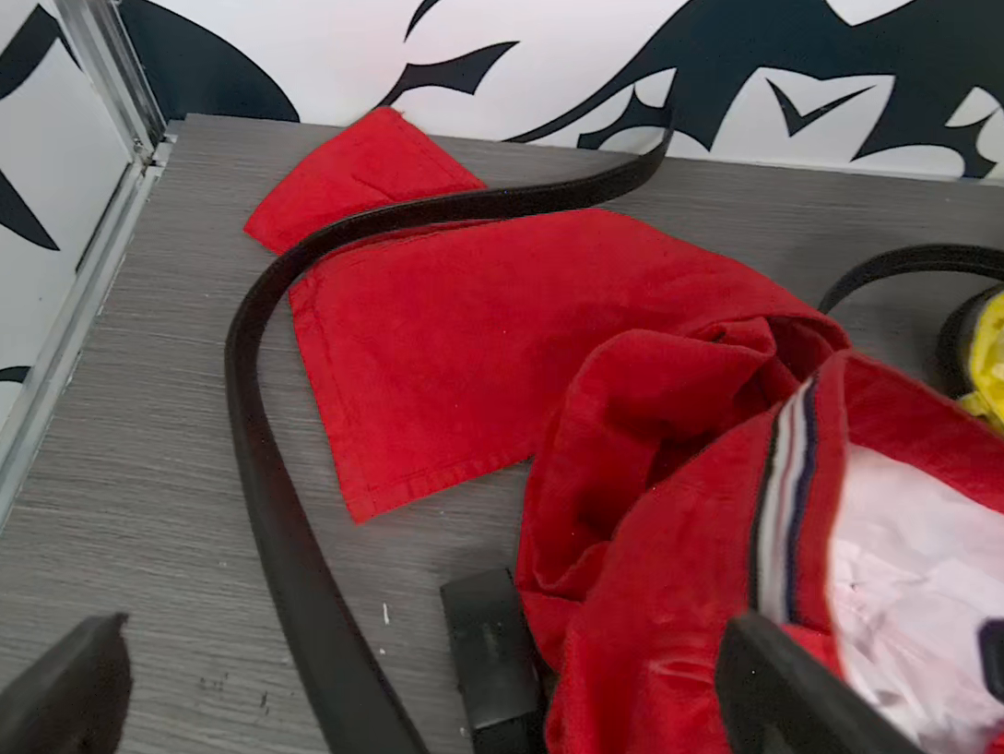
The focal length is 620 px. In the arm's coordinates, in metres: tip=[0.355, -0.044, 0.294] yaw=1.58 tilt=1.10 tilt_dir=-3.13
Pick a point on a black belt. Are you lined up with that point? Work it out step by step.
Black belt: at (266, 444)
Going straight down, the gripper lands at: (415, 752)
Gap right in the picture ~ -0.088 m
Gap up in the picture ~ 0.140 m
Picture right, in the arm's axes = (cos(yaw), sin(yaw)) = (cos(1.58), sin(1.58)) = (-0.009, 1.000)
Picture up, in the arm's axes = (-sin(yaw), cos(yaw)) = (-1.000, -0.009)
Move = gap right * picture right + gap up * picture up = -0.088 * (-0.009, 1.000) + 0.140 * (-1.000, -0.009) = (-0.139, -0.089) m
Target = tip + move = (0.355, -0.044) + (-0.139, -0.089) = (0.216, -0.133) m
Length of the move = sqrt((-0.139)**2 + (-0.089)**2) = 0.165 m
Lined up (within 0.02 m)? 0.165 >= 0.02, so no
